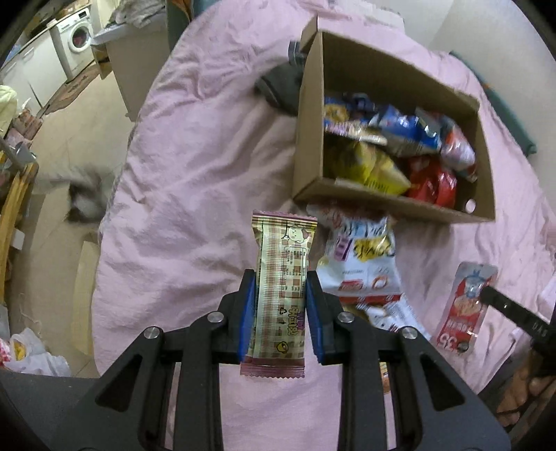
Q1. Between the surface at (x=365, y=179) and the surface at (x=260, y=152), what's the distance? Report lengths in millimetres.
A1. Roughly 127 millimetres

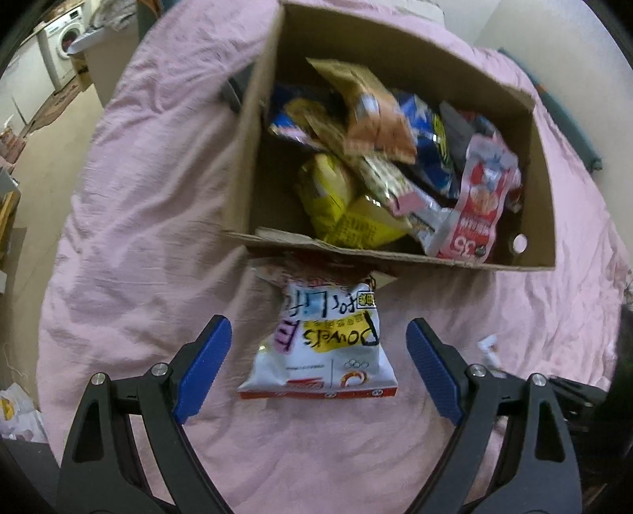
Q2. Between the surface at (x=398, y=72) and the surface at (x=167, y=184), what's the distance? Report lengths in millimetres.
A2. Roughly 238 millimetres

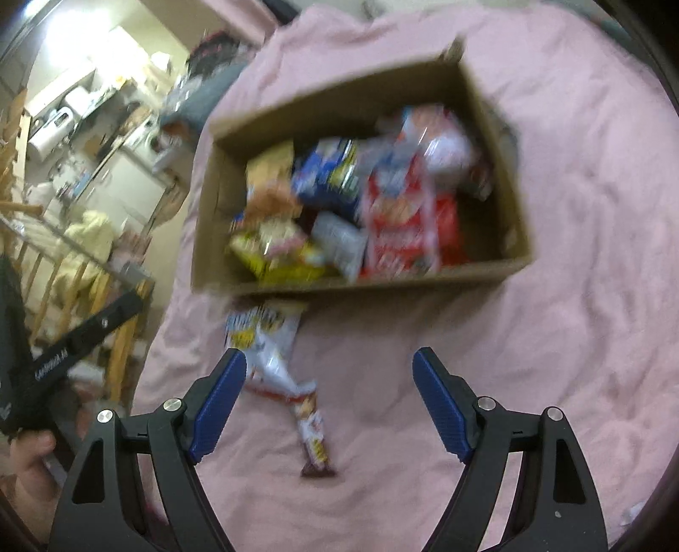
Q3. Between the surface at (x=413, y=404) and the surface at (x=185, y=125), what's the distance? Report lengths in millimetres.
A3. Roughly 632 millimetres

